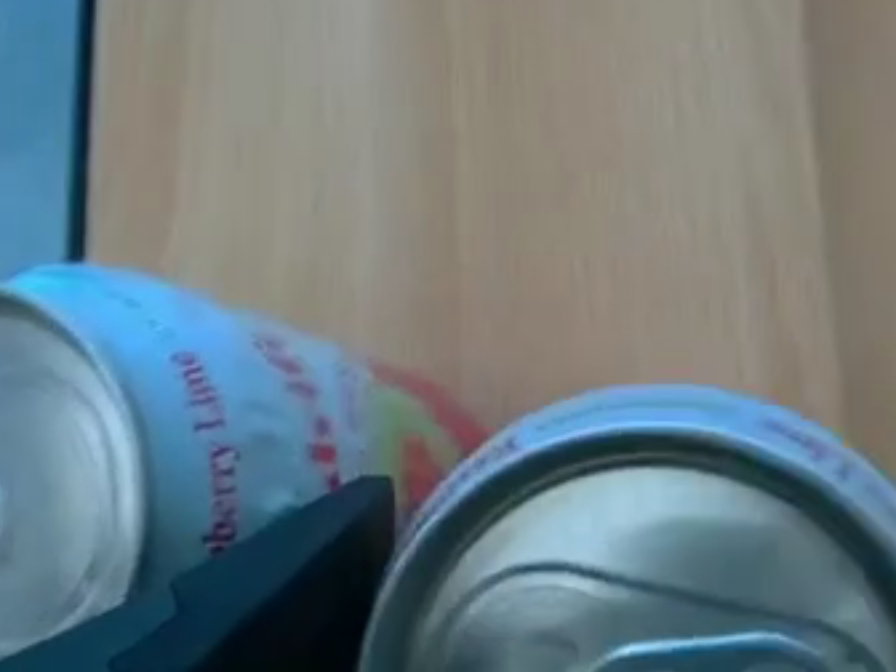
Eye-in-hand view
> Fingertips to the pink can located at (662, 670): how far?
The gap from the gripper tips to the pink can located at (662, 670) is around 3.3 cm.
